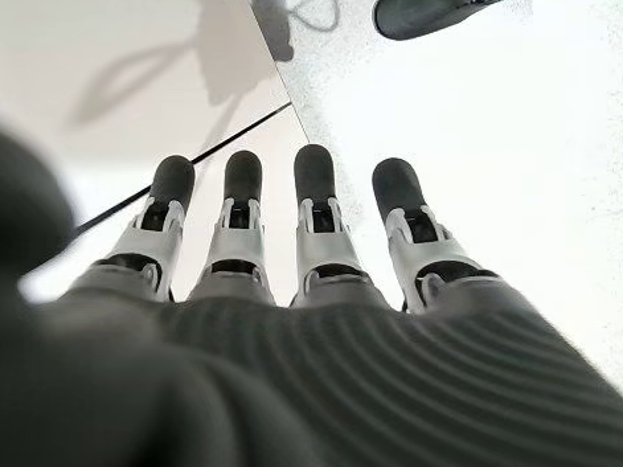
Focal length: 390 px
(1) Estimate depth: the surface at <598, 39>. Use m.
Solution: 0.410
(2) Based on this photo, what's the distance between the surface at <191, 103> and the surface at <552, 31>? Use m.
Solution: 0.353
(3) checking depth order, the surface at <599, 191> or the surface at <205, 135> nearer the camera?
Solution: surface at <205, 135>
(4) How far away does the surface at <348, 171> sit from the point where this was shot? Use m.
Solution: 0.470
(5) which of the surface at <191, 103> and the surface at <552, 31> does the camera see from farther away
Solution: surface at <552, 31>
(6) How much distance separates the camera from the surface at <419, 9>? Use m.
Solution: 0.389
